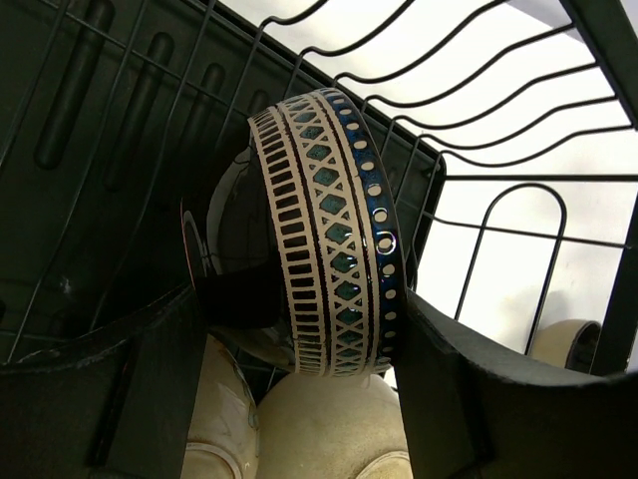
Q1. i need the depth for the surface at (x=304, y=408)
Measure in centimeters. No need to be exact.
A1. 22

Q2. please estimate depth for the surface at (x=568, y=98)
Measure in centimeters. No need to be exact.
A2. 50

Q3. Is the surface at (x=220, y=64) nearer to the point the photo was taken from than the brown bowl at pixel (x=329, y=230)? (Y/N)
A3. N

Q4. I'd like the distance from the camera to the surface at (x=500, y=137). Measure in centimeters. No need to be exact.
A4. 43

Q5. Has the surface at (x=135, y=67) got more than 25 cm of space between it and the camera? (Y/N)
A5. N

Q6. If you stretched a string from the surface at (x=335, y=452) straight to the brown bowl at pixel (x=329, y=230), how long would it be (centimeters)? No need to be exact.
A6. 15

